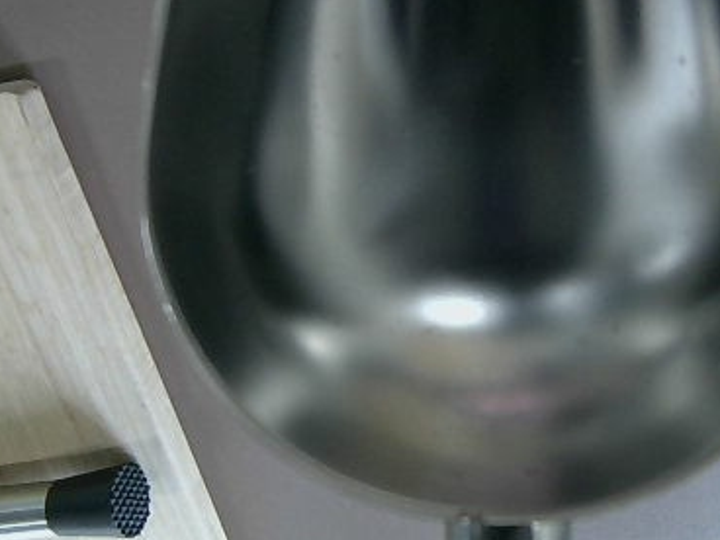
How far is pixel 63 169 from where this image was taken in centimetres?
35.5

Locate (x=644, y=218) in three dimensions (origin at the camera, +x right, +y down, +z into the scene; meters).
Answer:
(0.031, -0.006, 0.098)

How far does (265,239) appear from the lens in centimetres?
10.4

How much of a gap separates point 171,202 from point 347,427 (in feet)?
0.123

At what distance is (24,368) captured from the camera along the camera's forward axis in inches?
15.51

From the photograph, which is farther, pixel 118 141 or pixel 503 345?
pixel 118 141

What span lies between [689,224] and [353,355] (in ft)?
0.133

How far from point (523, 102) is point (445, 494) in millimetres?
43

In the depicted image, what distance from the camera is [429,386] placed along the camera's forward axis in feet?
0.308

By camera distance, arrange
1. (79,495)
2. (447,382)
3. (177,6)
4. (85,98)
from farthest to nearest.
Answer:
(79,495) → (85,98) → (177,6) → (447,382)

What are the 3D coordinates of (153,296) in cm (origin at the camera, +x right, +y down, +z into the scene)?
(-8.6, 1.1, 38.7)

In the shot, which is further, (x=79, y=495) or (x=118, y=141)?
(x=79, y=495)

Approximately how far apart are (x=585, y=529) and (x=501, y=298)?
352mm

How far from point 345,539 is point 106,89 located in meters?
0.235

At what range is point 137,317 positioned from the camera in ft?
1.289

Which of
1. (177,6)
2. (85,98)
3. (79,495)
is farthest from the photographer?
(79,495)

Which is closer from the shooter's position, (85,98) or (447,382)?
(447,382)

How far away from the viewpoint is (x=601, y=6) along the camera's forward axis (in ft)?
0.330

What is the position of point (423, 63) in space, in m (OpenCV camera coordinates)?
(0.007, -0.023, 0.100)

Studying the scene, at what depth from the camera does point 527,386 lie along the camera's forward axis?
0.093 metres

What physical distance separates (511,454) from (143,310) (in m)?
0.319

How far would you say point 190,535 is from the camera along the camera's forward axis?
16.84 inches

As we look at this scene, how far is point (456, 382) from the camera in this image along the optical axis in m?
0.094
